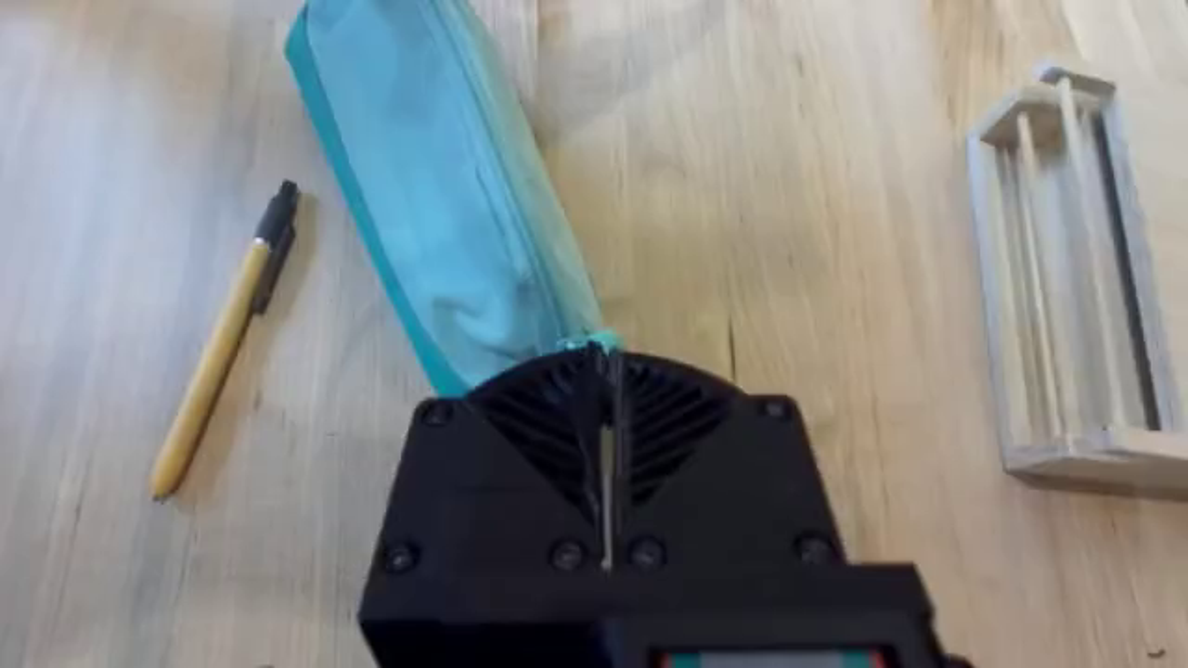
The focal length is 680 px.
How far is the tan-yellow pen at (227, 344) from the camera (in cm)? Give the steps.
True size ≈ 14.8 cm
Endpoints: (160, 498), (296, 187)
Size in the image = √((296 - 160)² + (498 - 187)²) = 339 px
Depth = focal length · true size / size in the image = 680 · 14.8 / 339 = 29.7 cm
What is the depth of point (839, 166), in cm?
36.6
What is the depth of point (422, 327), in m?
0.259
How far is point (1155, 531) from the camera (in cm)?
31.5
